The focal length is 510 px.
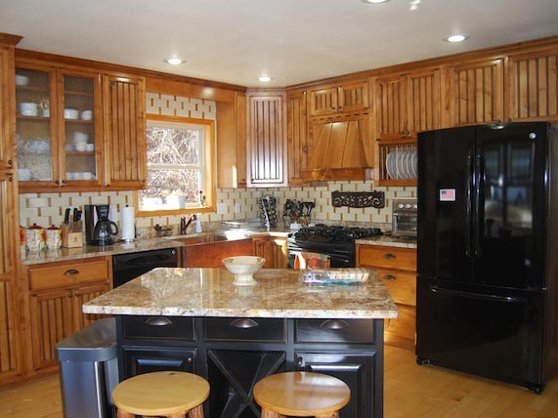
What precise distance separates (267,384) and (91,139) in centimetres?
302

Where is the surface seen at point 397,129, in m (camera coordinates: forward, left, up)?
(4.65, -1.07, 0.72)

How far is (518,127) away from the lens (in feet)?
11.2

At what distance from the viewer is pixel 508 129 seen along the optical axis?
11.3ft

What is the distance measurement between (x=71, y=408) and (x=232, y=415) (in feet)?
2.63

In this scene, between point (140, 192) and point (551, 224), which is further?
point (140, 192)

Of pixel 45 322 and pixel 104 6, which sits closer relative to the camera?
pixel 104 6

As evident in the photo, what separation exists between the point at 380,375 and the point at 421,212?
6.36 feet

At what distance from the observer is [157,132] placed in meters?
5.22

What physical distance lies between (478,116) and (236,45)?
1.99 m

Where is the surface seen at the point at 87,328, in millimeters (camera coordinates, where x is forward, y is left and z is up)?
(2697, 1014, -634)

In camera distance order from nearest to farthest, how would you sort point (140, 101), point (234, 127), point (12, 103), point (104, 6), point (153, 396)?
point (153, 396)
point (104, 6)
point (12, 103)
point (140, 101)
point (234, 127)

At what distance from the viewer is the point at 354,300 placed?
230 cm

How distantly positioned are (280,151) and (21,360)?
3.16 m

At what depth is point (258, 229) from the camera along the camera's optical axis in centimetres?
565

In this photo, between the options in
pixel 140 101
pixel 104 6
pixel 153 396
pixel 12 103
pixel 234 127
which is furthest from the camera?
pixel 234 127

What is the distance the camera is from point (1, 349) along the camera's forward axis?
3558mm

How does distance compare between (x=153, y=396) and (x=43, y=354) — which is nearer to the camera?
(x=153, y=396)

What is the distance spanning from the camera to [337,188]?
5.57 metres

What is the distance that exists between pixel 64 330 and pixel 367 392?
2543 millimetres

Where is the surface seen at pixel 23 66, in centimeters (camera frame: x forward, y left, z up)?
(390, 196, 109)

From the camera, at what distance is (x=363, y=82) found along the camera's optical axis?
486 cm

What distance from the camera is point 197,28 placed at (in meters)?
3.37
